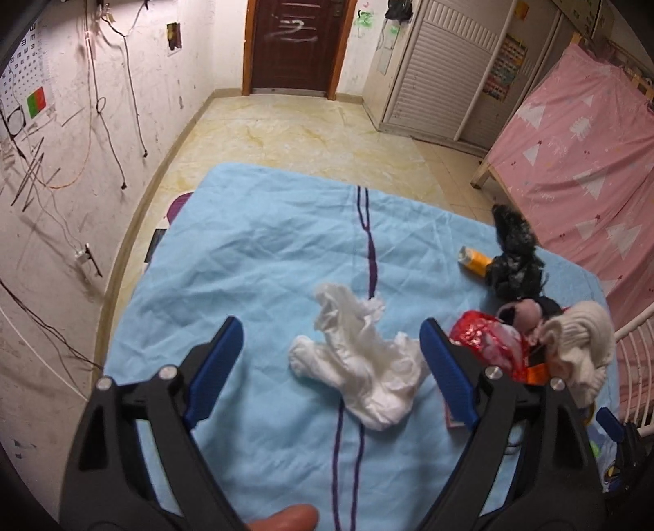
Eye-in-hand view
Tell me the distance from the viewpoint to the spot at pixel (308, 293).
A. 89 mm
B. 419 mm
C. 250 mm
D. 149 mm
D. 149 mm
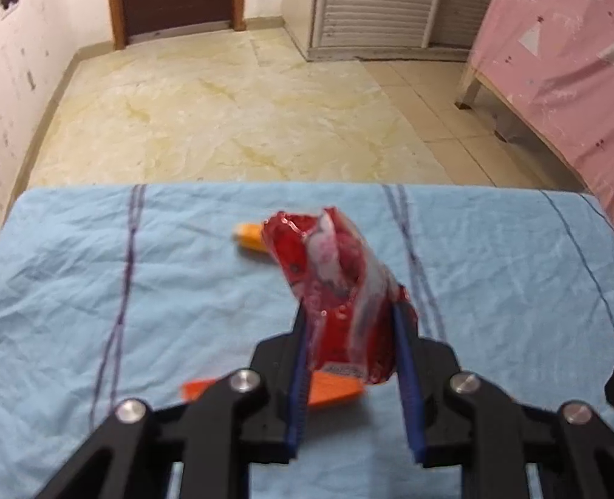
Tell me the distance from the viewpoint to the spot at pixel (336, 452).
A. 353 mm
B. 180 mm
B. 180 mm
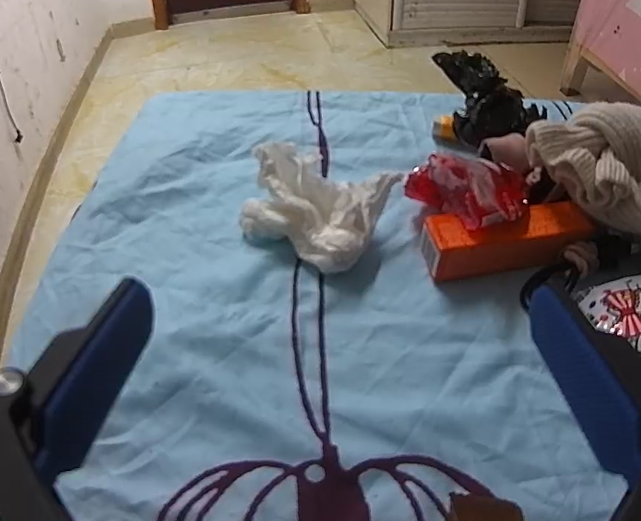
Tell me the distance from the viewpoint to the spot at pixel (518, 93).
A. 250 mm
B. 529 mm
A. 250 mm
